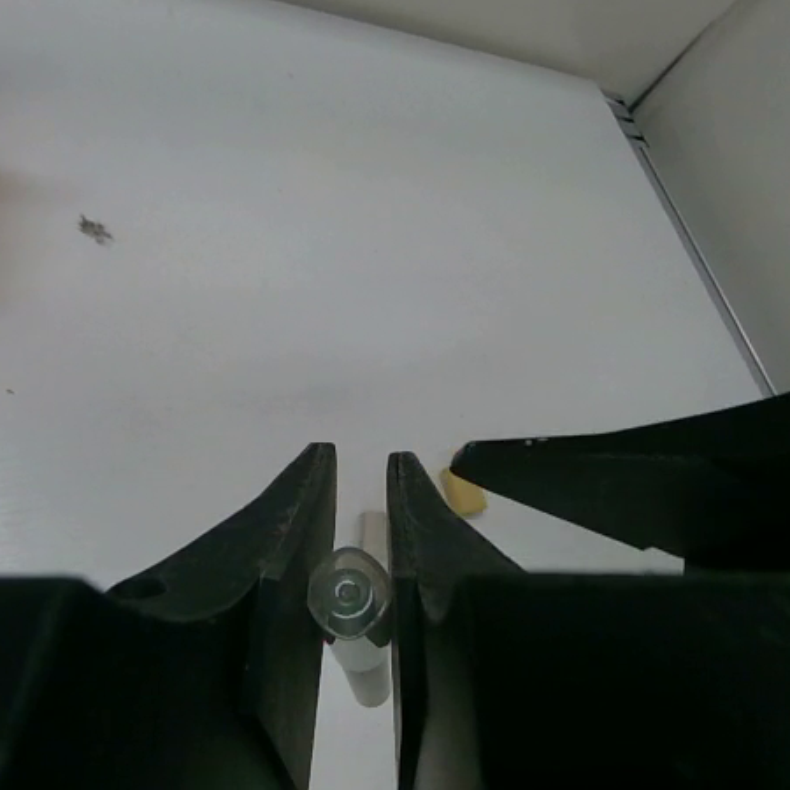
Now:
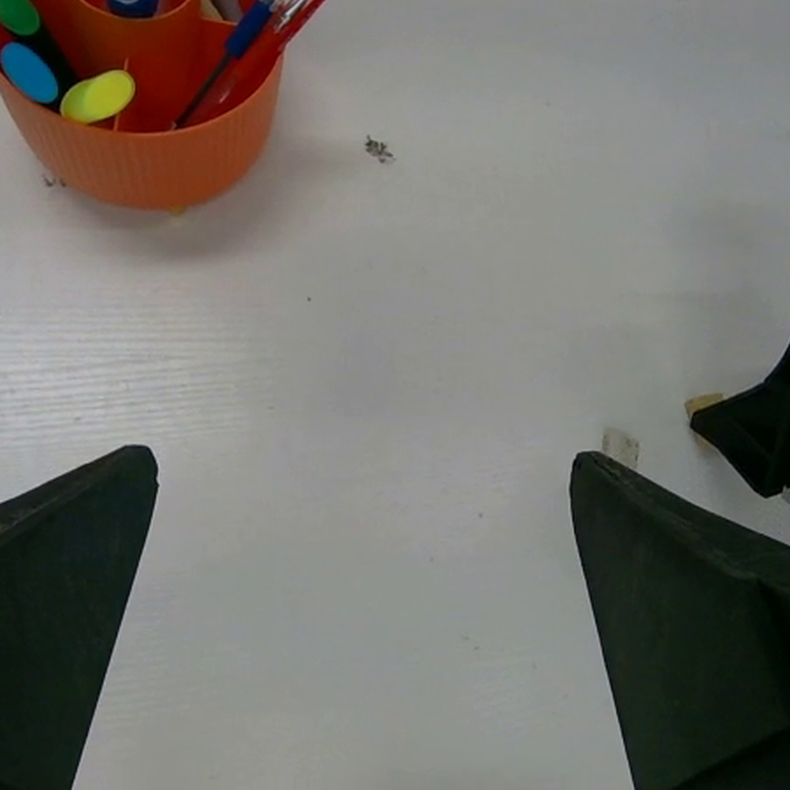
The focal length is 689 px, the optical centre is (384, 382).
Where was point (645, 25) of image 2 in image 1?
[367, 127]
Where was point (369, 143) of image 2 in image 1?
[83, 222]
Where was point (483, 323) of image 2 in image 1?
[224, 408]
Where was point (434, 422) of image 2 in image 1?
[172, 520]
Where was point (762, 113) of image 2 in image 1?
[478, 207]
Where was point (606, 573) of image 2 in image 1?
on the gripper
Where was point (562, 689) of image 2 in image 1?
out of view
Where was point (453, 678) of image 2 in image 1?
out of view
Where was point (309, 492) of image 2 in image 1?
hidden
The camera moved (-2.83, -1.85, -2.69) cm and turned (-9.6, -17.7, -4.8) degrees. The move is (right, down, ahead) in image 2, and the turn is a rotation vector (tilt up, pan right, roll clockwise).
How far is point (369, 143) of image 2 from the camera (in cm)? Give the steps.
Match in image 1: (83, 222)
Lens distortion: small
With the camera's turn undone = (83, 222) rotated by (9.6, 17.7, 4.8) degrees = (322, 96)
Disparity in x = 322 - 369 = -47 px
Pixels from centre = 322 - 384 = -62 px
Depth = (focal length × move right - pixels from centre × move ahead) / disparity = (689 × (-2.83) - (-62) × (-2.69)) / (-47) = (-1949.87 - 166.78) / (-47) = -2116.65 / (-47) = 45.0 cm
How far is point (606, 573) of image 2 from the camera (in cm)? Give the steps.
Match in image 1: it moves with the camera, so can't triangulate
Estimated depth ≈ 12.5 cm
